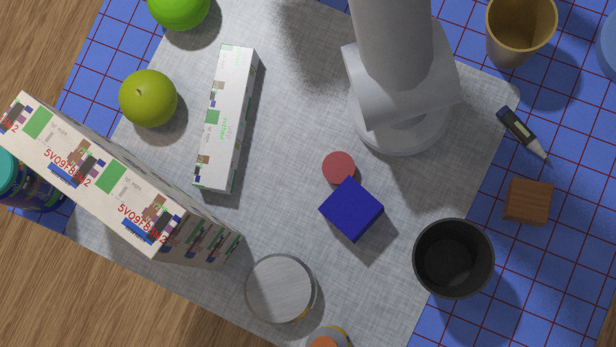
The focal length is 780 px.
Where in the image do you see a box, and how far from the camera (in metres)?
(226, 119), 0.954 metres

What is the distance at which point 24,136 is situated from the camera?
73.3 centimetres

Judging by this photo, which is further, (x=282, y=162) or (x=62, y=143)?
(x=282, y=162)

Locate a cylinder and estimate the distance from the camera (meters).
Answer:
(338, 167), 0.945 meters

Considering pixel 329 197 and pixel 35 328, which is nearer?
pixel 329 197

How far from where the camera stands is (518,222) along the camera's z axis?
0.928m

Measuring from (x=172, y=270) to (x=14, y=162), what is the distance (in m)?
0.230

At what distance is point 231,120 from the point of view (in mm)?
953

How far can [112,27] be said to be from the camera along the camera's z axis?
103.4 cm

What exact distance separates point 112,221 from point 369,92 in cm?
28.2

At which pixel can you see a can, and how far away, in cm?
[280,289], 91.7 cm

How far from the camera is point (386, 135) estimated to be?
0.932 metres

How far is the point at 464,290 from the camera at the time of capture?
2.841ft

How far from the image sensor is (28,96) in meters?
0.739

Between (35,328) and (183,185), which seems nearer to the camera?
(183,185)

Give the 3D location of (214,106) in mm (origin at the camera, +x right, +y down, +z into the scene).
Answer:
(-114, -82, 958)

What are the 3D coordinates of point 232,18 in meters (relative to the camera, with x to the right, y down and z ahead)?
(-0.098, -0.201, 1.015)

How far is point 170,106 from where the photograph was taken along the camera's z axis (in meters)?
0.958

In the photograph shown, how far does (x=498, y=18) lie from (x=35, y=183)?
57.9cm

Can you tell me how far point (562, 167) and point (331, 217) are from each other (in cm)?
28.6
